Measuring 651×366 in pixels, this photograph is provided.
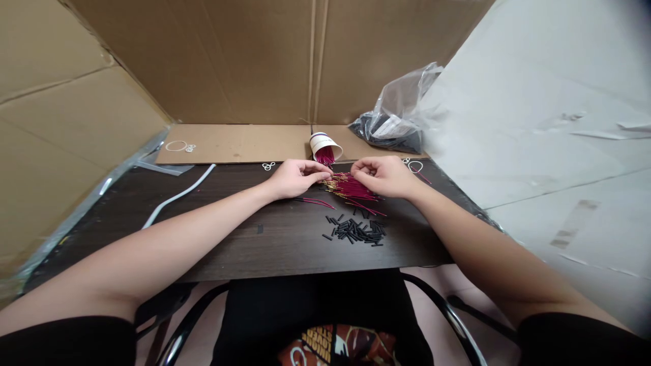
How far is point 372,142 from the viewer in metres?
0.437

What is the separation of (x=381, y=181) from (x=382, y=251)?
161 millimetres

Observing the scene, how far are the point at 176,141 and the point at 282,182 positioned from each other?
0.346m

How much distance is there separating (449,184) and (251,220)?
48.8 cm

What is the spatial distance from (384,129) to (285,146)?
0.255m

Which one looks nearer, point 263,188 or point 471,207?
point 263,188

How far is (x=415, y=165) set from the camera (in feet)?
1.456

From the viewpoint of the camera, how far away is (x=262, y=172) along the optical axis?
1.277 ft

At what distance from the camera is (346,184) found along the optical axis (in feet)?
1.220

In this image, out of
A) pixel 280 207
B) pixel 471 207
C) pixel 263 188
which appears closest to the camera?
pixel 263 188

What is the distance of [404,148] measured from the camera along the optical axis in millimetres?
452

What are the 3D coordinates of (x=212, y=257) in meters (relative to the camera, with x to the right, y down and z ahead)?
(-0.173, 0.157, 0.261)

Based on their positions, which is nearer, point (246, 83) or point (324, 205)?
point (324, 205)

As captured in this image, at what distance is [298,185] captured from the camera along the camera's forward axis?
0.292 m

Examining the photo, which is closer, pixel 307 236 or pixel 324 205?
pixel 307 236

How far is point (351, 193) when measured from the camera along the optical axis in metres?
0.360

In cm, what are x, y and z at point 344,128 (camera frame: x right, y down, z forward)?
(8.0, -23.3, 51.3)

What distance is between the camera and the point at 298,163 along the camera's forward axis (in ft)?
1.013

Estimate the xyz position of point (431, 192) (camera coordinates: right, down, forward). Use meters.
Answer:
(0.181, 0.017, 0.261)

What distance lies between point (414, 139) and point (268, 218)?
1.464ft

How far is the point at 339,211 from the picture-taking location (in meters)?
0.330

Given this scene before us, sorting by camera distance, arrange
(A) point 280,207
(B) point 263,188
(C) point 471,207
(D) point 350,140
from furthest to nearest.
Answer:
1. (D) point 350,140
2. (C) point 471,207
3. (A) point 280,207
4. (B) point 263,188

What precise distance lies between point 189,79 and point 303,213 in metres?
0.469
